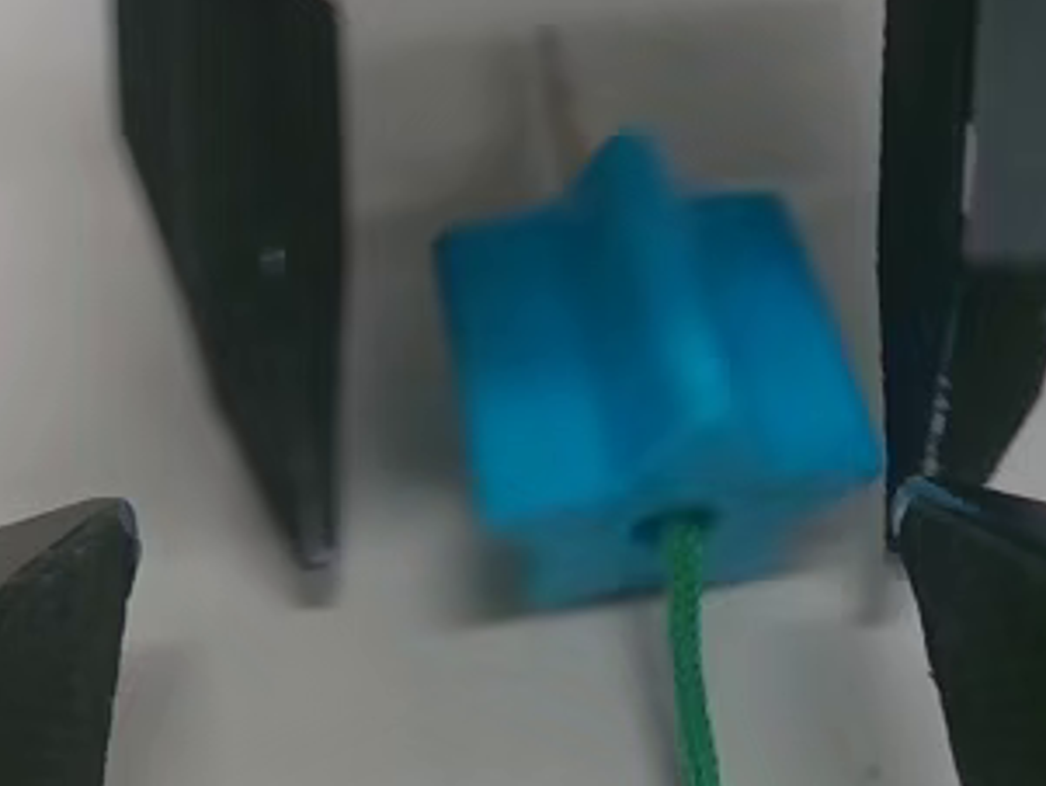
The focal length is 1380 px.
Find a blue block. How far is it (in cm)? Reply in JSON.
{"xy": [648, 353], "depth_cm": 10.4}
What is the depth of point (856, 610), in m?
0.12
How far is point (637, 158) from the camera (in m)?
0.12
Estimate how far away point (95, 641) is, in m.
0.09
